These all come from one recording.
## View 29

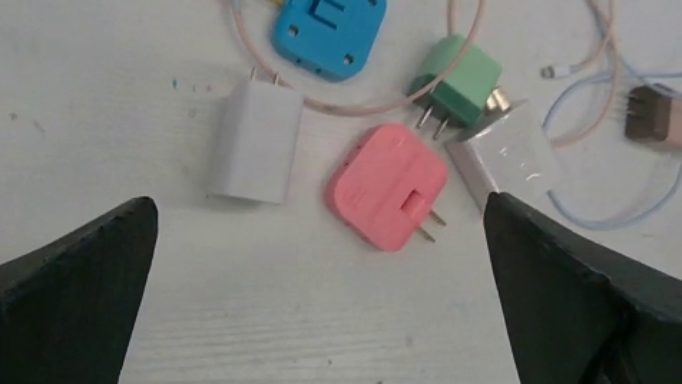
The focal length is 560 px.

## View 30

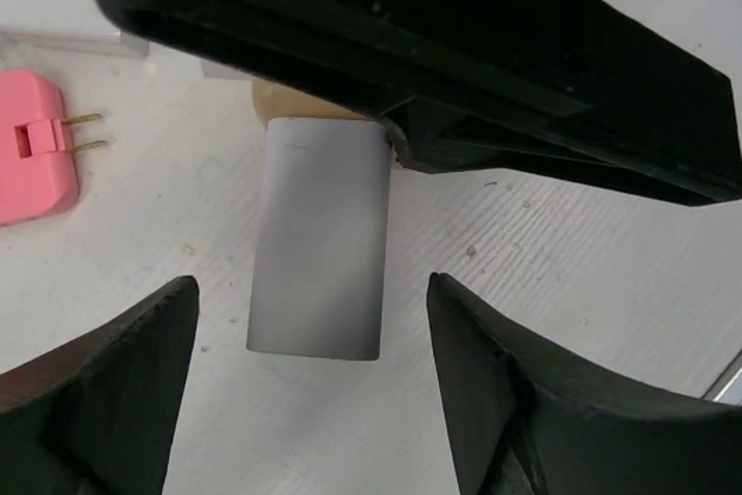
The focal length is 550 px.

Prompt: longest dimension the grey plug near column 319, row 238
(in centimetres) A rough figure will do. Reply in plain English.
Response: About 5 centimetres.

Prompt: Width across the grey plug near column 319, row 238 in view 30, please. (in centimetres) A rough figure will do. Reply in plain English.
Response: Around 3 centimetres across.

